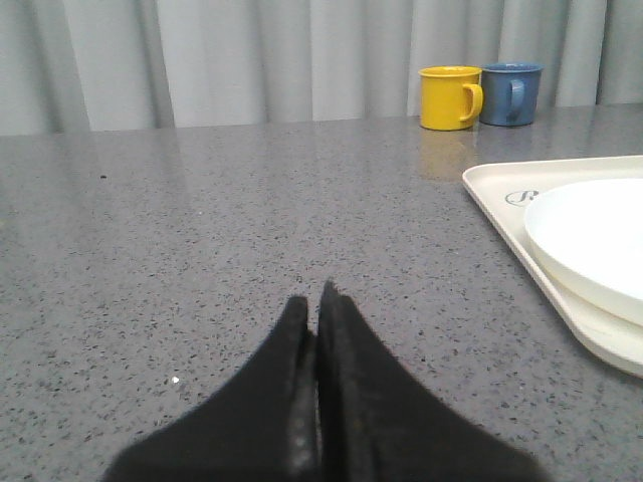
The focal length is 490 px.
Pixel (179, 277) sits 31.2 centimetres from the camera.
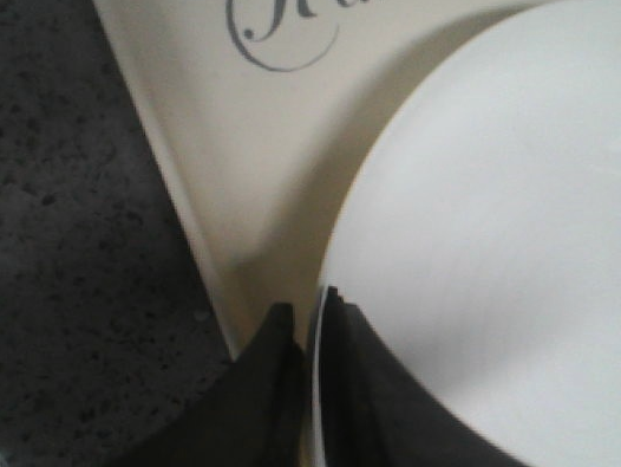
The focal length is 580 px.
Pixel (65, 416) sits 12.6 centimetres from the camera.
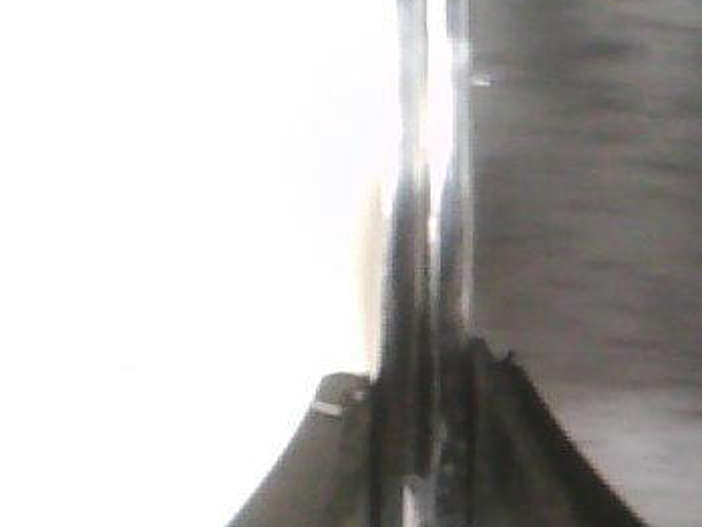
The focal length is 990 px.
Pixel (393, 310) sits 12.3 centimetres from the camera.
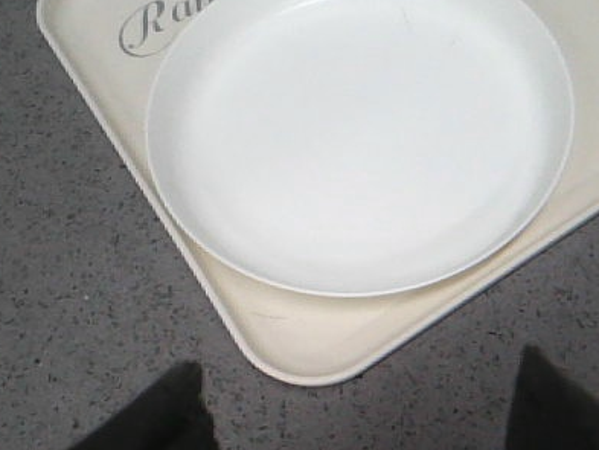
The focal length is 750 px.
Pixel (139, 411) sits 9.8 centimetres from the camera.
